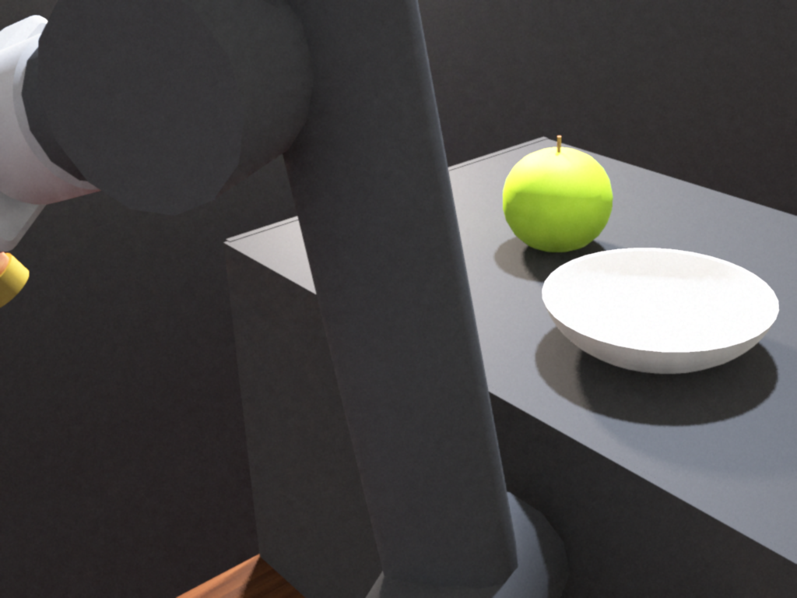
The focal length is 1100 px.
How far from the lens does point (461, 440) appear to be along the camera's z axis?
0.455 metres

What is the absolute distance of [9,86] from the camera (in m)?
0.422

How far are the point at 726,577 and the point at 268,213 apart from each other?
0.629 metres

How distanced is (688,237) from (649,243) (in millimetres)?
28

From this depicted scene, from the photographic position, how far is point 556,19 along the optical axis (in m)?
1.164

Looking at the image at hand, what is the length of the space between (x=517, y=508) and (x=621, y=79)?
0.843 metres

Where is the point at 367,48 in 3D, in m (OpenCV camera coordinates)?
(-0.011, -0.089, 0.389)

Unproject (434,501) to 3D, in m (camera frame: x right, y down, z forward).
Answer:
(0.015, 0.085, 0.460)

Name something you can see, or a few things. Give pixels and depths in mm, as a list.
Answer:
- bowl [659,308]: 619 mm

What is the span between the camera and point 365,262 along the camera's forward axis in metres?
0.419

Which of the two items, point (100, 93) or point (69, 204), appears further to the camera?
point (69, 204)

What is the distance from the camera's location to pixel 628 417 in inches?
20.83

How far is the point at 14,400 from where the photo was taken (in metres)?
0.899

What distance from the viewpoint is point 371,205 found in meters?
0.410

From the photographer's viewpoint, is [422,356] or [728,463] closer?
[422,356]

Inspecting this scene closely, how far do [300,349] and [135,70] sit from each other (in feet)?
1.165

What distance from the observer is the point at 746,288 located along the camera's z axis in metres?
0.597
